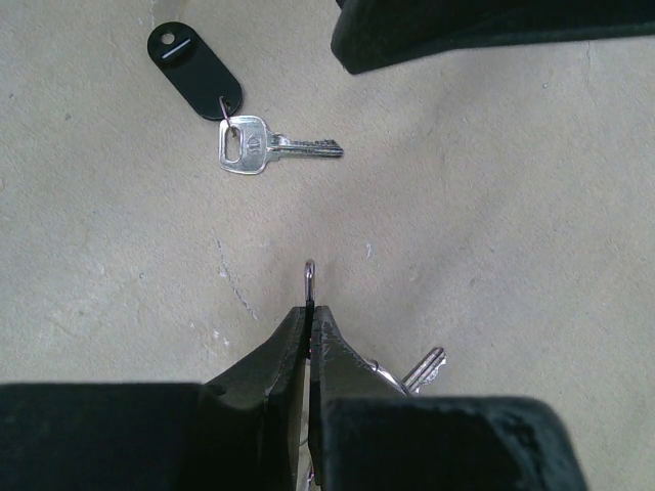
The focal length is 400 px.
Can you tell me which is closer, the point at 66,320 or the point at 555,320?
the point at 66,320

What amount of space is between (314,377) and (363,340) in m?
0.088

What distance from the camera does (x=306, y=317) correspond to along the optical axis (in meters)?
0.136

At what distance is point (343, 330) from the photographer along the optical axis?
0.169m

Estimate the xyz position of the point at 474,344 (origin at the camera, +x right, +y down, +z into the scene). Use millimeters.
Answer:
(63, 42, 176)

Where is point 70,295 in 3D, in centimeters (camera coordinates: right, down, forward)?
(-10.5, 1.8, 15.7)

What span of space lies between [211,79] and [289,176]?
2.07 inches

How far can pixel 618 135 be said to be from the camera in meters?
0.192

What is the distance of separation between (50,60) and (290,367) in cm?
16.6

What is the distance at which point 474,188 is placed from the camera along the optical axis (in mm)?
181

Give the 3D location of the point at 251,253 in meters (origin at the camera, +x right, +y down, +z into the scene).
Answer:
(-0.034, 0.002, 0.167)

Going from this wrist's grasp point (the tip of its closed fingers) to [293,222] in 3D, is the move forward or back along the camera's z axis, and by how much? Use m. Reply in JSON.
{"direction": "forward", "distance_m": 0.022}

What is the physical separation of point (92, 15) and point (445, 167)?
0.165m

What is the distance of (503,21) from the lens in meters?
0.080

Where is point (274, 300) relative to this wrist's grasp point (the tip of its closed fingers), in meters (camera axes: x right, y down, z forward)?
(-0.016, -0.003, 0.018)

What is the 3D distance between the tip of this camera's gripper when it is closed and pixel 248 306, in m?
0.032

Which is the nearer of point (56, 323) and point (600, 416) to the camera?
point (56, 323)

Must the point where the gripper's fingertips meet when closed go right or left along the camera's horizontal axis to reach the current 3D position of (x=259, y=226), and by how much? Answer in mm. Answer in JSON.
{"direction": "left", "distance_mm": 23}

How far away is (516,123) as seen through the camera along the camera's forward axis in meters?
0.186

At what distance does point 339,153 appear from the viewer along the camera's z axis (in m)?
0.174

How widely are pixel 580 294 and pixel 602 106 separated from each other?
0.302 ft

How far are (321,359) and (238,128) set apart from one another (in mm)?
114

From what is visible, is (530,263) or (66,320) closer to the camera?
(66,320)

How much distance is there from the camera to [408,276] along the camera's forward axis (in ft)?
0.572

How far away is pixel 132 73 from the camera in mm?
166
